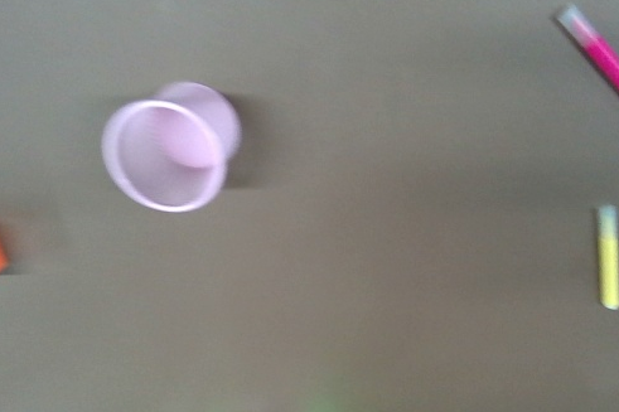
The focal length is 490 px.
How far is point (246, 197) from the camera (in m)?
0.503
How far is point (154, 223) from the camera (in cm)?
51.8
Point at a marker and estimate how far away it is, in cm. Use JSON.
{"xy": [583, 33], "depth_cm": 42.0}
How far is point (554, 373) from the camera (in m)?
0.632
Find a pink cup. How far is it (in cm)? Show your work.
Pixel: (168, 144)
Opposite edges: (114, 180), (238, 120)
Size in pixels = √((238 - 114)² + (180 - 120)²) = 138 px
True size ≈ 12.3 cm
Distance = focal length × true size / size in pixels = 490 × 12.3 / 138 = 43.7 cm
